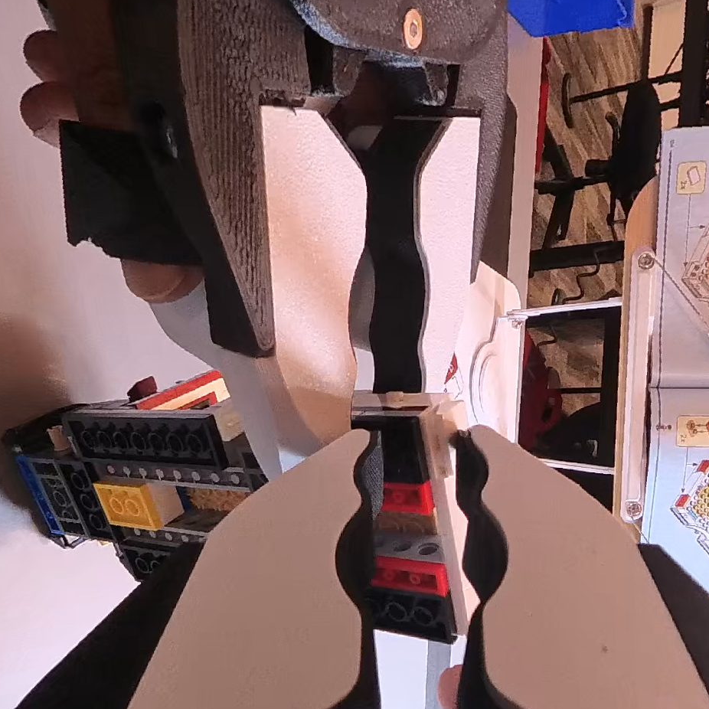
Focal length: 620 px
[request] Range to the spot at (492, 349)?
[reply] approximately 59.6 centimeters
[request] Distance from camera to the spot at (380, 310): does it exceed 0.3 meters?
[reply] no
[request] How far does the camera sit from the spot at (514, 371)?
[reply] approximately 65.8 centimeters
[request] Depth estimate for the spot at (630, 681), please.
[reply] approximately 6.3 centimeters
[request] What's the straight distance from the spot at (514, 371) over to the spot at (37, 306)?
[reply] approximately 49.7 centimeters
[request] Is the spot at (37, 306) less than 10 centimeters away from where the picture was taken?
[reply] no
